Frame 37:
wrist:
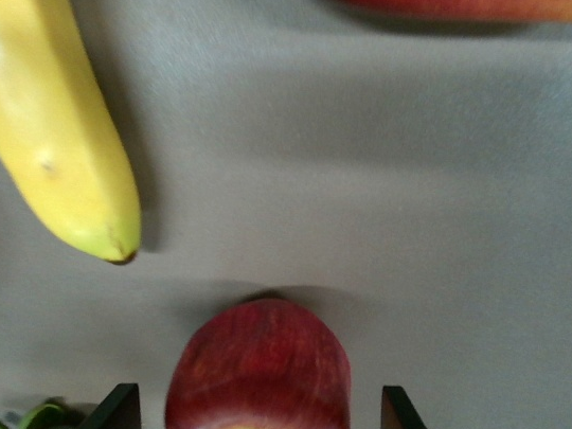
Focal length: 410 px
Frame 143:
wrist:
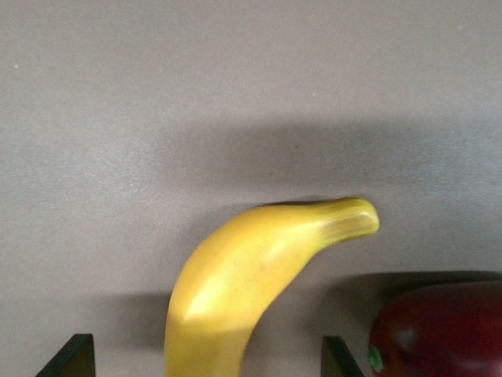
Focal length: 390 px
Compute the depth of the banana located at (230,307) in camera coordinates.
About 151 mm.
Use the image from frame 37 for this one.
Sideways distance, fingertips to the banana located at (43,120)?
Maybe 64 mm left.
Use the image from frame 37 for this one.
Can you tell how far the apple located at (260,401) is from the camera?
I'd estimate 126 mm.
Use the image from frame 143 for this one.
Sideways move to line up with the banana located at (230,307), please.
10 mm right to line up with the banana located at (230,307).
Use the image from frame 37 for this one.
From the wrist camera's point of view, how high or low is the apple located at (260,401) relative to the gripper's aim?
Target offset 20 mm up.
